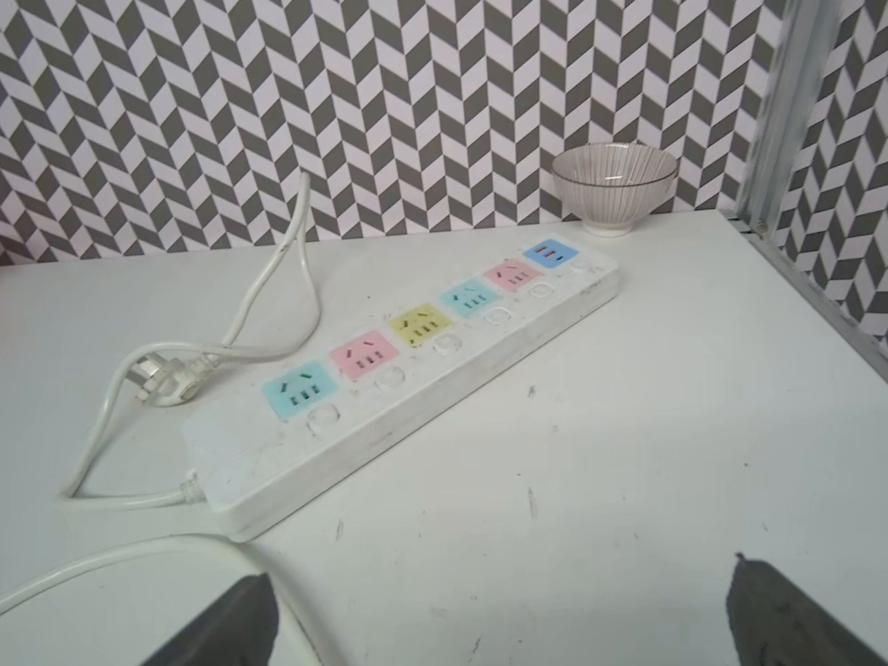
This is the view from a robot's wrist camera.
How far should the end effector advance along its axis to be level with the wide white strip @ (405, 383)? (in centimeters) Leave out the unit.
17.1
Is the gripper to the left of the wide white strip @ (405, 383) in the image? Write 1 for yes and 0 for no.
0
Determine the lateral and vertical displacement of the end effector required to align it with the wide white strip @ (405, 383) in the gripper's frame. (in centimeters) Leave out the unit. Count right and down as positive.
[-3.6, 6.7]
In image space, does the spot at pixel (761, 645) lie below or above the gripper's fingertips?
below
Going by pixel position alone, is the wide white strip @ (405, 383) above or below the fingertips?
above
